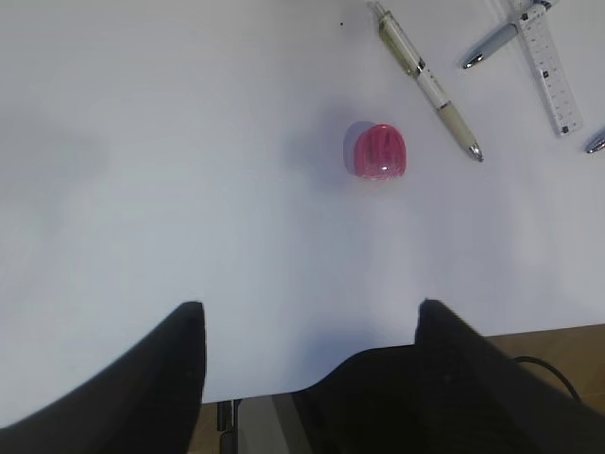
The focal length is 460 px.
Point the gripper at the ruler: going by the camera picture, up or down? up
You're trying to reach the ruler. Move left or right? right
